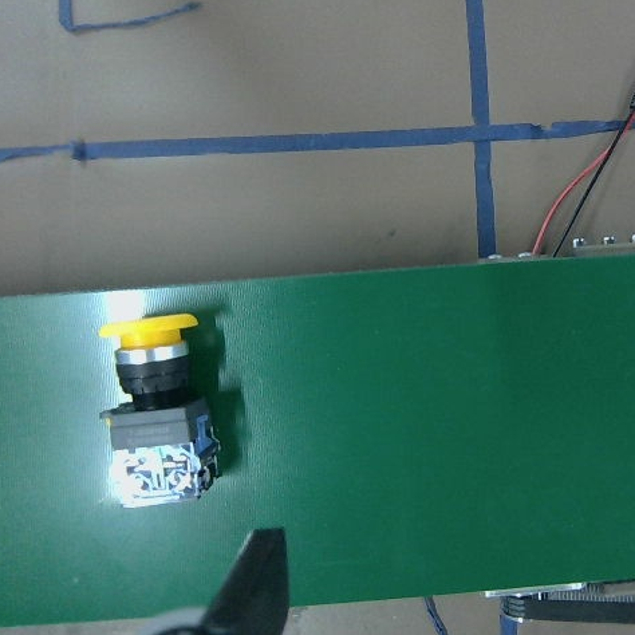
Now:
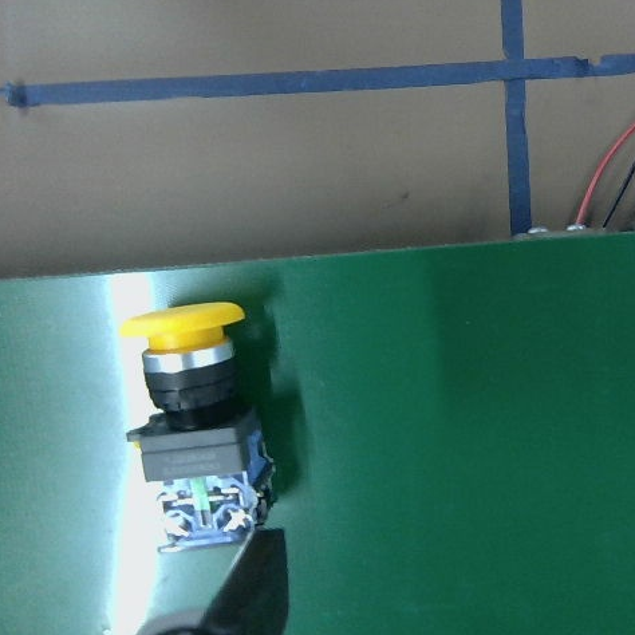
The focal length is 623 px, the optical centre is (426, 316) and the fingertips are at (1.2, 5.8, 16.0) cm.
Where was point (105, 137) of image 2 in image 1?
[148, 184]
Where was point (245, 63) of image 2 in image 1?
[265, 127]
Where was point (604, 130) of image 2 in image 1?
[555, 180]
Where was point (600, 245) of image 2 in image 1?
[540, 268]
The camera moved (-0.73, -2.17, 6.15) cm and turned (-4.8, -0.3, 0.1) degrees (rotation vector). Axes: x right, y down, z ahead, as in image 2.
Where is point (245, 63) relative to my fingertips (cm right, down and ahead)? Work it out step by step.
Same point in image 1: (265, 127)
Lens distortion: small
Corrected for the turn = (265, 127) rotated by (4.8, 0.3, -0.1) degrees = (263, 69)
Shift in x = 263 - 245 = 18 px
Pixels from centre = 263 - 426 = -163 px
Depth = (focal length * move right - pixels from centre * move ahead) / shift = (623 * (-0.73) - (-163) * 6.15) / 18 = (-454.79 - (-1002.45)) / 18 = 547.66 / 18 = 30.4 cm
Right of the camera = (x - centre x) * depth / focal length = (245 - 426) * 30.4 / 623 = -8.8 cm
Down from the camera = (y - centre y) * depth / focal length = (63 - 316) * 30.4 / 623 = -12.3 cm
Offset = (right, down, depth) - fingertips = (-8.8, -12.3, 30.4) - (1.2, 5.8, 16.0) = (-10.0, -18.1, 14.4) cm
Would the fingertips close on that exact spot? no
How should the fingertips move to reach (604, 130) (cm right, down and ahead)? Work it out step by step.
Same point in image 1: (555, 180)
Lens distortion: small
Corrected for the turn = (555, 180) rotated by (4.8, 0.3, -0.1) degrees = (561, 124)
Shift in x = 561 - 604 = -43 px
Pixels from centre = 561 - 426 = 135 px
Depth = (focal length * move right - pixels from centre * move ahead) / shift = (623 * (-0.73) - 135 * 6.15) / (-43) = (-454.79 - 830.25) / (-43) = -1285.04 / (-43) = 29.9 cm
Right of the camera = (x - centre x) * depth / focal length = (604 - 426) * 29.9 / 623 = 8.5 cm
Down from the camera = (y - centre y) * depth / focal length = (130 - 316) * 29.9 / 623 = -8.9 cm
Offset = (right, down, depth) - fingertips = (8.5, -8.9, 29.9) - (1.2, 5.8, 16.0) = (7.3, -14.7, 13.9) cm
Would the fingertips close on that exact spot? no
